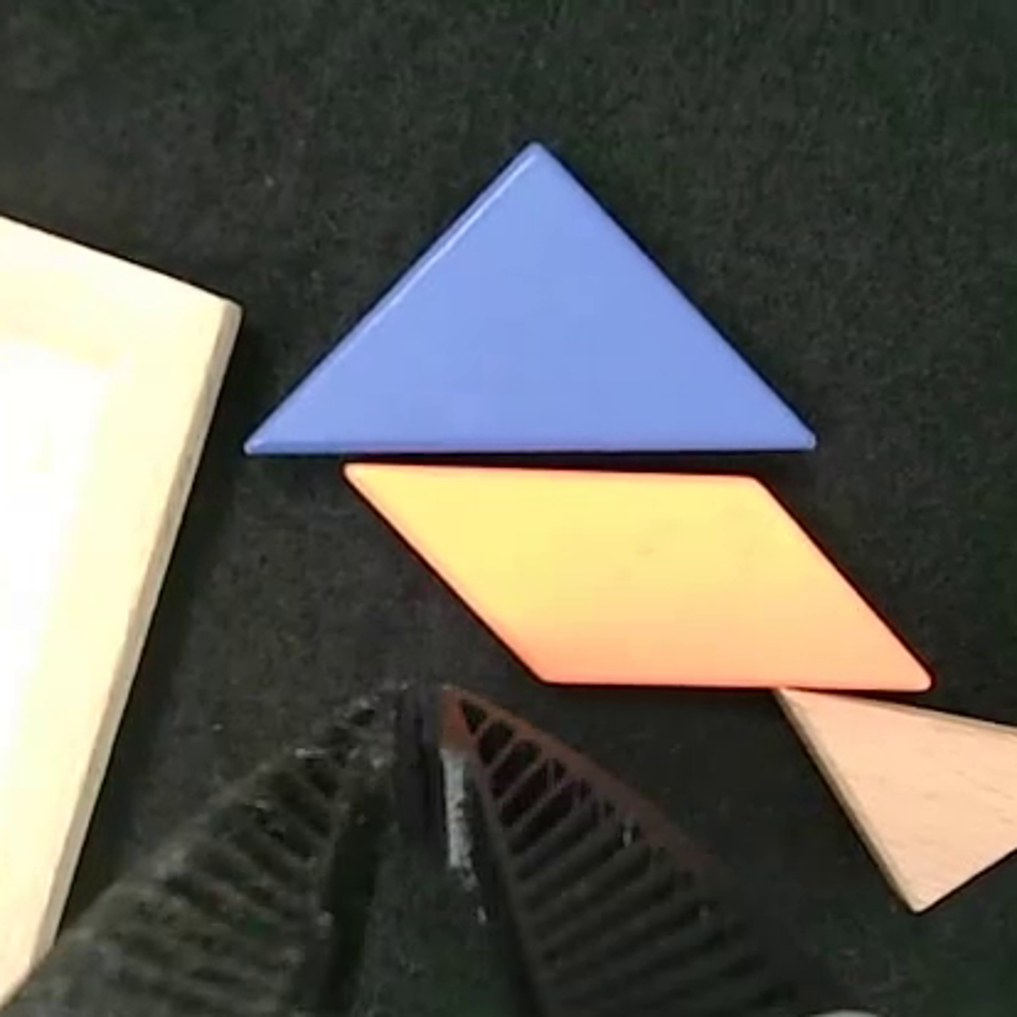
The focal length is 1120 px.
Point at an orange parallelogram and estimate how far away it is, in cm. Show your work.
Pixel: (634, 579)
Edges: (633, 686), (641, 474)
Size in the image = sqrt((641 - 633)**2 + (686 - 474)**2) = 212 px
Physical size ~ 2.6 cm
Distance = focal length * physical size / size in the image = 1120 * 2.6 / 212 = 13.7 cm
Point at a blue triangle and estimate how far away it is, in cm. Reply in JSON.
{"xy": [535, 333], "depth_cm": 13.0}
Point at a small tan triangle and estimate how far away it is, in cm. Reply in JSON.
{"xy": [954, 789], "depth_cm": 14.2}
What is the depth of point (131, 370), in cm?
13.1
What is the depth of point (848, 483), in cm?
14.3
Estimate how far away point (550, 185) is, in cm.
12.7
